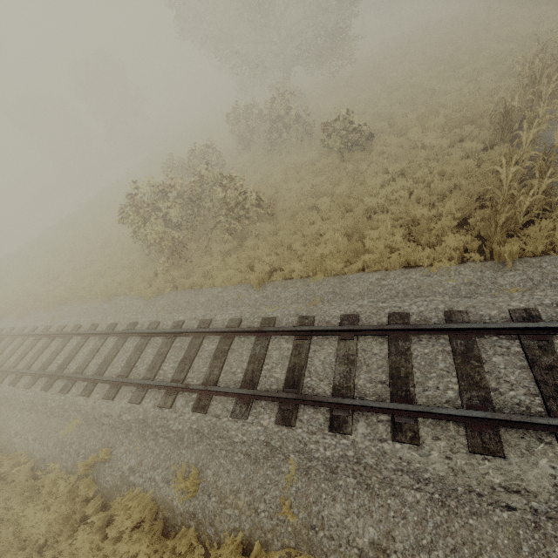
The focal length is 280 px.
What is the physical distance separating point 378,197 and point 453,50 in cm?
1561

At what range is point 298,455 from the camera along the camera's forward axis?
4.88 m

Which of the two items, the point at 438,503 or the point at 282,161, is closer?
the point at 438,503

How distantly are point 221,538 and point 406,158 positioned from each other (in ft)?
40.6

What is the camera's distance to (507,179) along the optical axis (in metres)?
7.09

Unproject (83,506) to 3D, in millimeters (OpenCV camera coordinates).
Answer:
(-4344, 5060, 6191)

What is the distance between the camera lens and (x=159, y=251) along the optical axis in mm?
12742

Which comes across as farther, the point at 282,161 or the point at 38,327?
the point at 282,161

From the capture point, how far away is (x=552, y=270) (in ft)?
18.1

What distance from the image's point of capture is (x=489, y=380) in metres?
4.52

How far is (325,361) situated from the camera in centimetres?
583

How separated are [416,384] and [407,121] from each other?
12.5 meters

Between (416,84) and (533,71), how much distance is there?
764 centimetres

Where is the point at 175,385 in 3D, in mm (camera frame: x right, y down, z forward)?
(-2442, 2524, 6594)

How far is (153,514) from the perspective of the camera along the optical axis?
5.31 meters

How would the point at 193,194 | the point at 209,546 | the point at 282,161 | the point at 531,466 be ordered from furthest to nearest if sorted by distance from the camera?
the point at 282,161 > the point at 193,194 > the point at 209,546 > the point at 531,466

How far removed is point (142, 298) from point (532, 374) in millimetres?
11268

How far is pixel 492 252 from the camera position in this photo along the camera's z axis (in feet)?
22.6

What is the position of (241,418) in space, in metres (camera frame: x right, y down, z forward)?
(-0.76, 2.82, 5.62)

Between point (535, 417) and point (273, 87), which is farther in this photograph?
point (273, 87)

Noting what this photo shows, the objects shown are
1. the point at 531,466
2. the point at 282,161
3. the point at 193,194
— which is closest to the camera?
the point at 531,466

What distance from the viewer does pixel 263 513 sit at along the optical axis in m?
4.56
